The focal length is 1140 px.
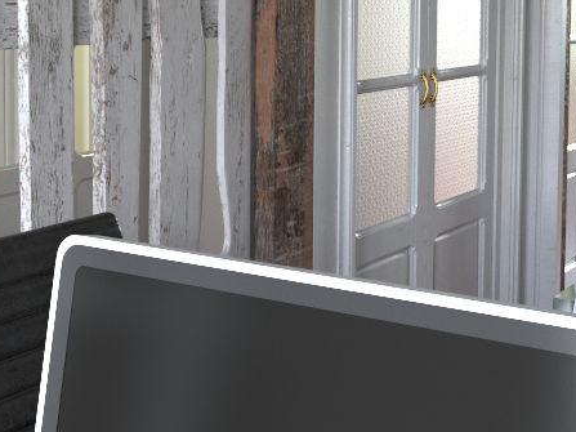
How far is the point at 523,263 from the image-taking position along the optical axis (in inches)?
166

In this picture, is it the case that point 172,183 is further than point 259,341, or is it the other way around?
point 172,183

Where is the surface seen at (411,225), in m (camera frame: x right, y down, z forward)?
(0.38, 0.03, 3.53)

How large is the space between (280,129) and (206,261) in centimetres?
200

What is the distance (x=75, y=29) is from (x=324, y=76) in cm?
84

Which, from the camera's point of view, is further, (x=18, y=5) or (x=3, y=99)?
(x=3, y=99)

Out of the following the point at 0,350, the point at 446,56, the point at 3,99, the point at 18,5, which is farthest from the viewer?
the point at 3,99

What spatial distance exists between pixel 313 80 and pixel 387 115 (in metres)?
0.52

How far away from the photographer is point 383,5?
10.7 feet

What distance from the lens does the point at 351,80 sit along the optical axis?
3.00 m

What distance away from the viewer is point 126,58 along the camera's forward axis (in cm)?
238

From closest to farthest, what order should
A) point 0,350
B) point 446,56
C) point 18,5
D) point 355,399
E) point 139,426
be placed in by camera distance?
point 355,399, point 139,426, point 0,350, point 18,5, point 446,56

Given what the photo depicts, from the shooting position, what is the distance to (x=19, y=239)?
1768mm

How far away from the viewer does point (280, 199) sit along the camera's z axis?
2836mm

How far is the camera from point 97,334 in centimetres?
87

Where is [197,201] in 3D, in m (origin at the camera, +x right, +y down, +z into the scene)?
(-0.20, -0.03, 2.64)

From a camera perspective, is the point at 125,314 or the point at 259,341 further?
the point at 125,314

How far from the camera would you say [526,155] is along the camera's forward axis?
4.13 m

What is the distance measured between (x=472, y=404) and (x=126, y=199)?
1.80 m

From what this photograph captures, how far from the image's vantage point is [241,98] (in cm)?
273

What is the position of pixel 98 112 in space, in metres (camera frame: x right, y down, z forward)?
(-0.38, -0.21, 2.35)

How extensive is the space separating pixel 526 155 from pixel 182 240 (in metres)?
1.89

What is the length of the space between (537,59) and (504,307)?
3.47 metres
